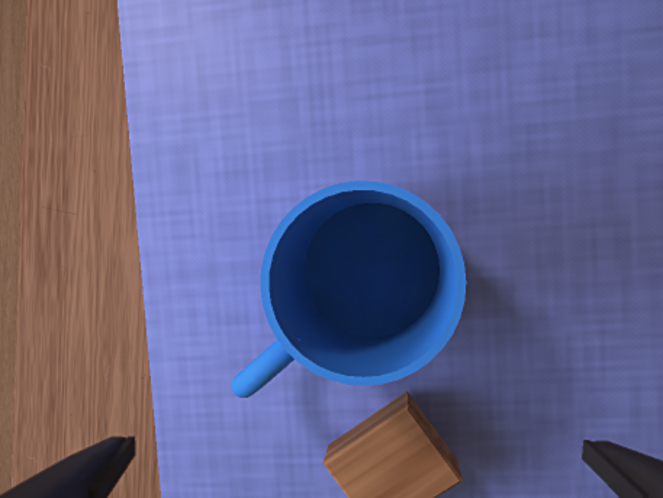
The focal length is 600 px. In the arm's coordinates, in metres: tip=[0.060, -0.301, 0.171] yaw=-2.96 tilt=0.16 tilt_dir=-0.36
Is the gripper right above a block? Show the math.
Block: at (392, 463)
Where the gripper would land: (379, 331)
Gap right in the image ≈ 0.007 m
Gap up in the image ≈ -0.054 m
Image right, in the arm's axes = (cos(yaw), sin(yaw)) = (cos(-2.96), sin(-2.96)) = (-0.984, -0.181)
Image up, in the arm's axes = (-sin(yaw), cos(yaw)) = (0.181, -0.984)
Move = gap right · image right + gap up · image up = 0.007 · (-0.984, -0.181) + (-0.054) · (0.181, -0.984) = (-0.017, 0.052) m
New position = tip + move = (0.060, -0.301) + (-0.017, 0.052) = (0.043, -0.249) m
Length of the move = √((-0.017)² + 0.052²) = 0.055 m
Lined up (within 0.02 m)? 0.055 ≥ 0.02, so no
